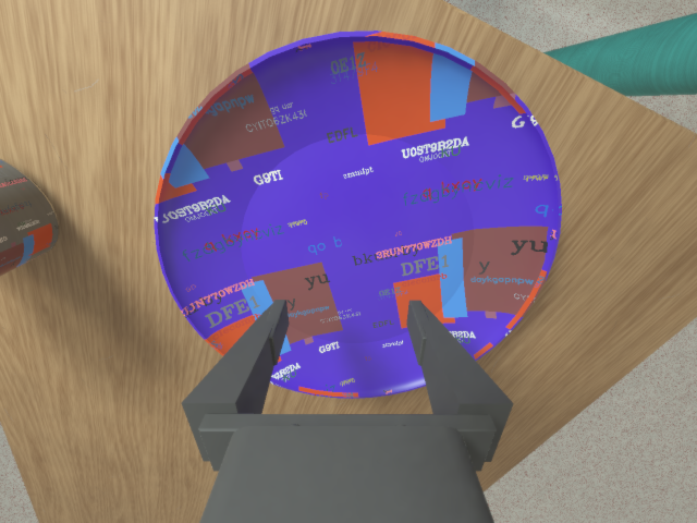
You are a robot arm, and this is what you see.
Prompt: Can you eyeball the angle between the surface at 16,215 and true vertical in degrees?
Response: 0°.

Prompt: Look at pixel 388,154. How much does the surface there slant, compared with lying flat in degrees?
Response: 0°.

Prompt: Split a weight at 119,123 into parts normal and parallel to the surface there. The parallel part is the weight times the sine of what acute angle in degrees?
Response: 0°.

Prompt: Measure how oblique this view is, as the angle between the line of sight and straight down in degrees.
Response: 29°.

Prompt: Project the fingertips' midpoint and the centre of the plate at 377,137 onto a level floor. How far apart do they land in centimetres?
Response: 1.1 cm.

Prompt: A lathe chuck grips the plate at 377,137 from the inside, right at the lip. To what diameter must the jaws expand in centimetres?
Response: 25.8 cm.

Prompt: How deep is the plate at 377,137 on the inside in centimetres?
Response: 2.3 cm.

